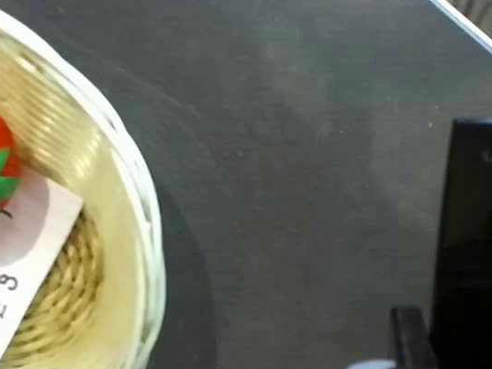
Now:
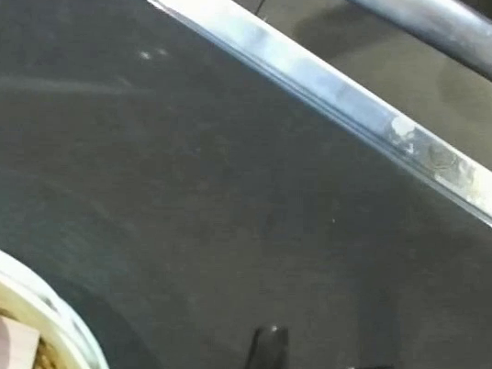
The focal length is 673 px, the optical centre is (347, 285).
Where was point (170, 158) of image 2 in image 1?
[267, 35]
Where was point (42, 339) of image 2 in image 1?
[84, 211]
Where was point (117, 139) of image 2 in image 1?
[216, 7]
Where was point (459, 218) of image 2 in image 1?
out of view
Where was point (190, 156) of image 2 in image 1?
[289, 36]
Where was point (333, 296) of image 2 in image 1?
[417, 214]
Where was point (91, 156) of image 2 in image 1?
[183, 22]
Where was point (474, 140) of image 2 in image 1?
out of view
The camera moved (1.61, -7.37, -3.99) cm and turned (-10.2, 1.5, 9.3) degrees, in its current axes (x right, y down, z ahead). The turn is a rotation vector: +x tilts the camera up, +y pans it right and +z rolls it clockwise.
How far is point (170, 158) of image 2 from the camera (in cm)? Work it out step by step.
In image 1: (267, 35)
Lens distortion: small
Without the rotation = (267, 35) rotated by (10.2, -1.5, -9.3) degrees = (188, -94)
Parallax in y = -94 − 158 = -252 px
Pixels from centre = -94 − 285 = -379 px
Depth = (focal length × move down − pixels from centre × move ahead) / parallax = (673 × (-7.37) − (-379) × (-3.99)) / (-252) = (-4960.01 − 1512.21) / (-252) = -6472.22 / (-252) = 25.7 cm
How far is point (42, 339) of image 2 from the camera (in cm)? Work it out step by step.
In image 1: (84, 211)
Lens distortion: small
Without the rotation = (84, 211) rotated by (10.2, -1.5, -9.3) degrees = (36, 133)
Parallax in y = 133 − 339 = -206 px
Pixels from centre = 133 − 285 = -152 px
Depth = (focal length × move down − pixels from centre × move ahead) / parallax = (673 × (-7.37) − (-152) × (-3.99)) / (-206) = (-4960.01 − 606.48) / (-206) = -5566.49 / (-206) = 27.0 cm
